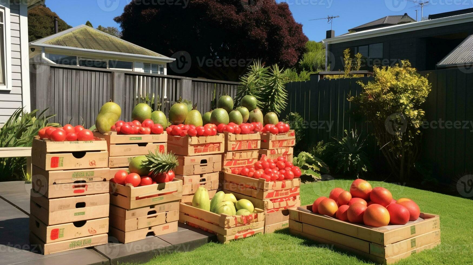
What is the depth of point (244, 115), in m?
6.680
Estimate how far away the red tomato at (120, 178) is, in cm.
389.1
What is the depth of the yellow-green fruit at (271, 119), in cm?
703.5
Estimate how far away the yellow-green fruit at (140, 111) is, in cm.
546.5
